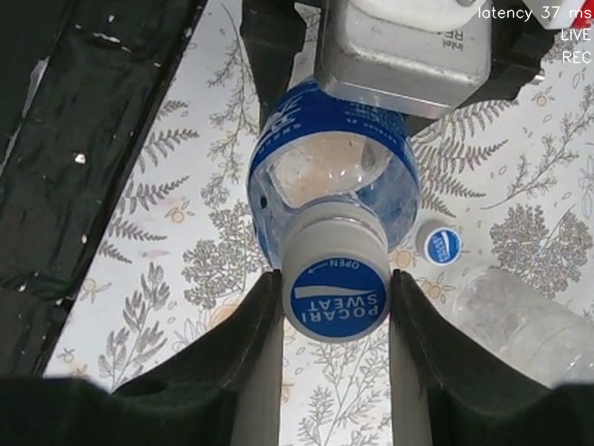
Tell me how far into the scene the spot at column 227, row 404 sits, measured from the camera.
Somewhere near 69 mm.
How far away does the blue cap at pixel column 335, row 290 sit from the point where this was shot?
Estimated at 138 mm.
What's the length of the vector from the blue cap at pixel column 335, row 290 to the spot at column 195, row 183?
248 mm
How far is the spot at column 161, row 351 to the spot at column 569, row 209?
That's roughly 322 mm.
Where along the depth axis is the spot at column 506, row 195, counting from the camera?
It's 400 mm away.
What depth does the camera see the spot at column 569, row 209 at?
Close to 409 mm.
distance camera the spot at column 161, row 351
388 mm or so.
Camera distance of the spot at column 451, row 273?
406 mm from the camera.
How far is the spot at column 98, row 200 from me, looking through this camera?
368 mm.
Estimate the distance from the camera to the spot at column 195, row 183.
The depth is 370 mm.
